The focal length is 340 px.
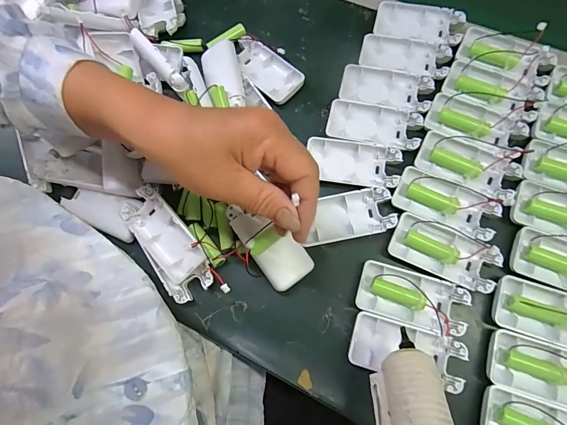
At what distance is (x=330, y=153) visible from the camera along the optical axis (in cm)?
36.5

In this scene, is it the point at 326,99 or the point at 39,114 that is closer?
the point at 39,114

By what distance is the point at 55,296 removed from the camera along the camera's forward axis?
200 mm

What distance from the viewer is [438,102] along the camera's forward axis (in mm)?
362

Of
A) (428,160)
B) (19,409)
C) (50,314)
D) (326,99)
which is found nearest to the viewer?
(19,409)

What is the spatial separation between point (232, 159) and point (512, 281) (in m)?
0.272

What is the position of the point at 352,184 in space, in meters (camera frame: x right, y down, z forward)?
(0.069, -0.028, 0.344)

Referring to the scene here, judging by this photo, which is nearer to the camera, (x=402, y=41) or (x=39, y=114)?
(x=39, y=114)

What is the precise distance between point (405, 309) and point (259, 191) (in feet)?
0.605

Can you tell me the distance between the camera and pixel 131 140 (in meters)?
0.227

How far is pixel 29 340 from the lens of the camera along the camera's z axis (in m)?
0.178

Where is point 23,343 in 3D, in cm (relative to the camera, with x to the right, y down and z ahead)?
(-13.3, 6.7, 17.6)

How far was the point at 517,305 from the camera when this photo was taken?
298 mm

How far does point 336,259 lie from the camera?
336 mm

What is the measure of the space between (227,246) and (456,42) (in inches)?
13.14

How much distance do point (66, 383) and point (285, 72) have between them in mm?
349

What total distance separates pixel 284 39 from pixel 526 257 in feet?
1.136

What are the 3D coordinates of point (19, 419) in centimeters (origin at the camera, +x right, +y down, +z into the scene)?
(-12.3, 9.7, 16.0)

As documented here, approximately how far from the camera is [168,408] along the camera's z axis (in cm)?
22.6

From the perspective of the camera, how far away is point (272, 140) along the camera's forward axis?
0.213 meters

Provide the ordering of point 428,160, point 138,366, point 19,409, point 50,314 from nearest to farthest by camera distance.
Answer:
1. point 19,409
2. point 50,314
3. point 138,366
4. point 428,160

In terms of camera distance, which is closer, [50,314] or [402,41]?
[50,314]

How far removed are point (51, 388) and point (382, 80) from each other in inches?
15.33
